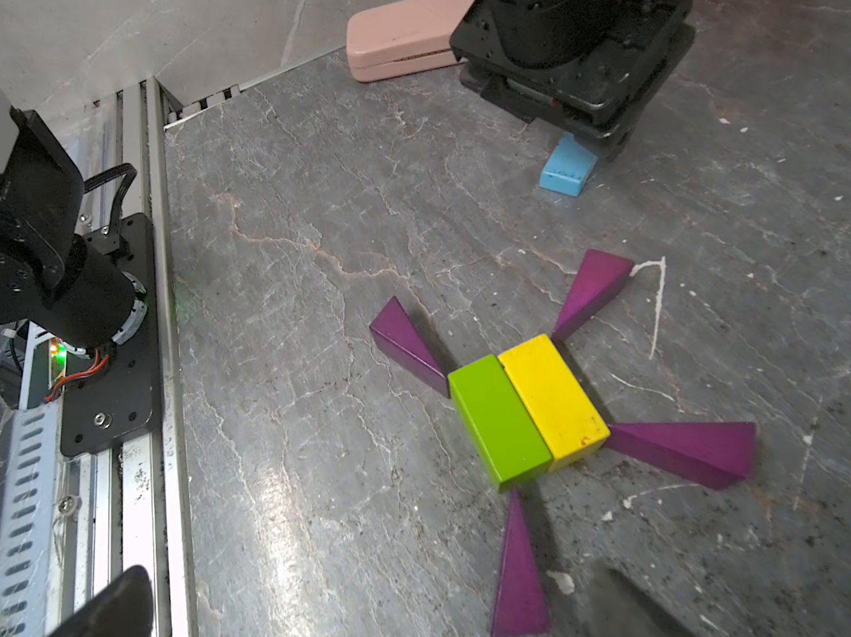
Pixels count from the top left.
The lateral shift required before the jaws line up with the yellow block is 9.6cm right.
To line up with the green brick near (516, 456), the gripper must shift right.
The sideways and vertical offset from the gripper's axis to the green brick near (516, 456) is 6.7cm right and 6.0cm down.
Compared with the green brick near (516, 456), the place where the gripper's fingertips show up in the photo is lower.
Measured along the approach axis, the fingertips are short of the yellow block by 11.5cm.
